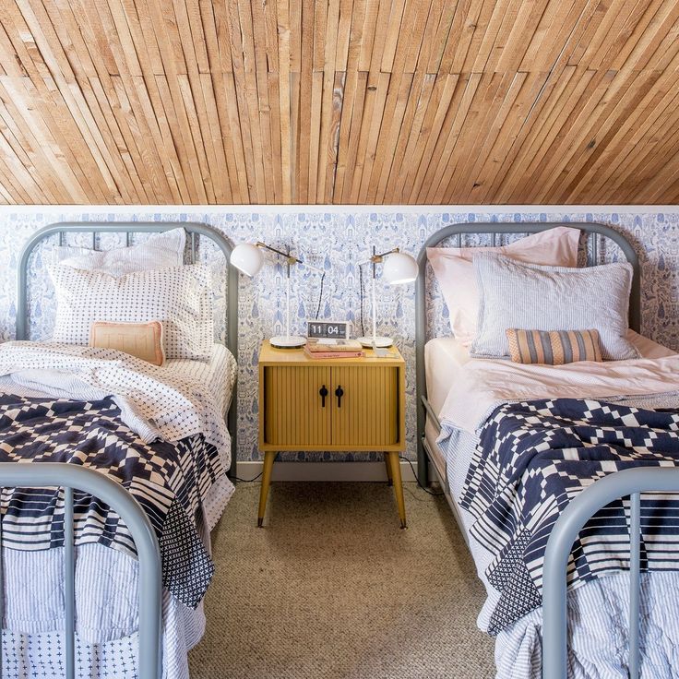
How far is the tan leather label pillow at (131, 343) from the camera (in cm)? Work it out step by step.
Edges: (88, 343), (163, 342)
True size: about 29.3 cm
Size in pixels = sqrt((163 - 88)^2 + (343 - 342)^2) = 75 px
Focal length: about 550 px
Distance from the camera = focal length * true size / size in pixels = 550 * 29.3 / 75 = 214.9 cm
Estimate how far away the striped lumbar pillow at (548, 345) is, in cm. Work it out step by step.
Edges: (508, 346), (600, 347)
True size: about 35.2 cm
Size in pixels = sqrt((600 - 508)^2 + (347 - 346)^2) = 92 px
Distance from the camera = focal length * true size / size in pixels = 550 * 35.2 / 92 = 210.4 cm
